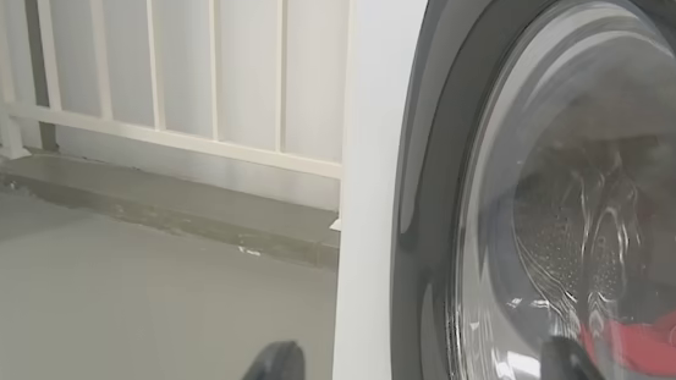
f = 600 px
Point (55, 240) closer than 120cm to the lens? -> No
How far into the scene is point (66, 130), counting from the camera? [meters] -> ~1.748m
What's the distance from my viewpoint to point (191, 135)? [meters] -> ~1.569m
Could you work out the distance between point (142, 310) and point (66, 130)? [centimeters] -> ~71.7cm
